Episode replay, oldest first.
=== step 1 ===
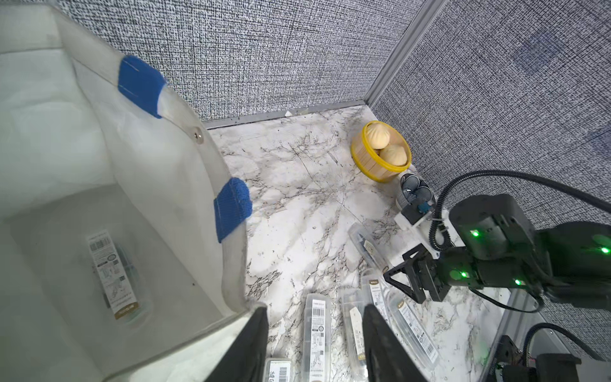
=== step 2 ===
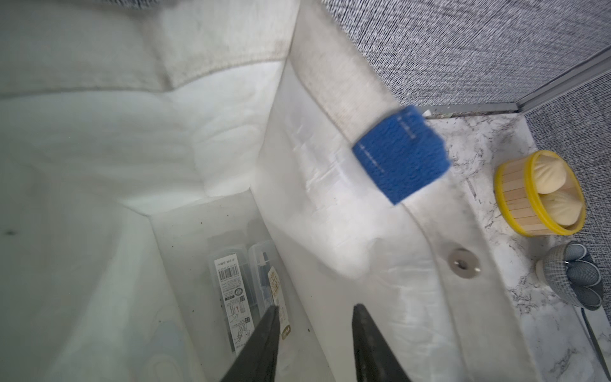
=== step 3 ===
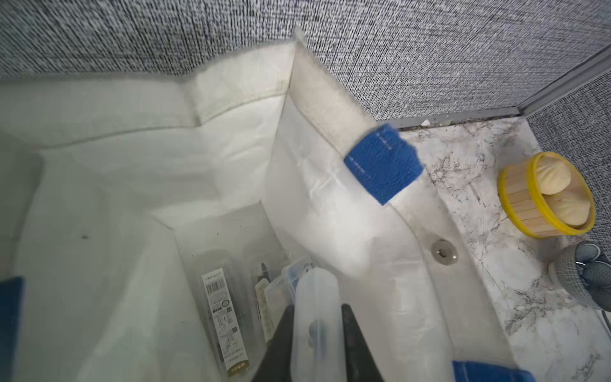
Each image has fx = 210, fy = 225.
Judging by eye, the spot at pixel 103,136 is 3.9 inches from the camera.
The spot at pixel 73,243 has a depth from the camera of 3.9 inches.
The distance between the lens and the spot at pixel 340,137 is 5.3 inches.
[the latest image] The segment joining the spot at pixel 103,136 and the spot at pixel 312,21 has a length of 9.0 inches.
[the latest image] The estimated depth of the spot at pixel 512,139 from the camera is 20.8 inches.
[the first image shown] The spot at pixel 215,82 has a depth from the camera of 17.2 inches.
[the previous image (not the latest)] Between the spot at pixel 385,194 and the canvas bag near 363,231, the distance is 1.7 inches.
